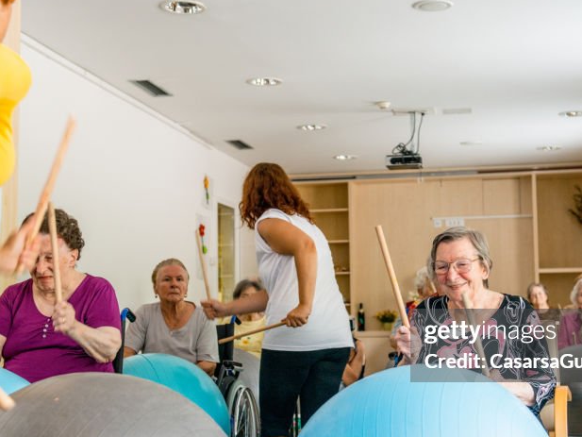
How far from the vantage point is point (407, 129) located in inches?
319

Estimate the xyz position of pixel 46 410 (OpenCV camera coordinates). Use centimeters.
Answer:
(-50, 39, 185)

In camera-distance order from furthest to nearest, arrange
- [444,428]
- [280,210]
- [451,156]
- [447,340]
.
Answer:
[451,156]
[280,210]
[447,340]
[444,428]

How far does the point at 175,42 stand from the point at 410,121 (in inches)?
110

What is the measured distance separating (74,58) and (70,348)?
3254 millimetres

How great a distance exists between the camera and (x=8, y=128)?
1370mm

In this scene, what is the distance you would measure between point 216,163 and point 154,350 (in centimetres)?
422

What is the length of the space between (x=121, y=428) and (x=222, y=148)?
717cm

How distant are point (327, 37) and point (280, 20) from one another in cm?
41

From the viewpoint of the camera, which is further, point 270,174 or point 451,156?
point 451,156

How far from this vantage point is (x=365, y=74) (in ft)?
20.5

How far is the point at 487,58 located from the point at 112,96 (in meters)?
2.69

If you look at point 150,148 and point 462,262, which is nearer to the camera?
point 462,262

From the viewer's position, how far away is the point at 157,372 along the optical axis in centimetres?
374

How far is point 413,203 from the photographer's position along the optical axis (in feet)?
35.1

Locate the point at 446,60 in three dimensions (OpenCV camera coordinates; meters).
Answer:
(1.03, -1.04, 5.95)

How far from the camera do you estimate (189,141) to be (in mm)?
8171

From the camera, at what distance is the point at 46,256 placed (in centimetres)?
308

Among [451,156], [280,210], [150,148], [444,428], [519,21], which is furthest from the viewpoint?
[451,156]

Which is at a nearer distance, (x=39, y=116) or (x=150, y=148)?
(x=39, y=116)

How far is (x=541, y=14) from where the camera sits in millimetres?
5075

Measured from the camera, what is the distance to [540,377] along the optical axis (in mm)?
2668

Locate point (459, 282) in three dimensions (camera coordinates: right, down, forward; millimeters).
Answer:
(526, 200, 2799)
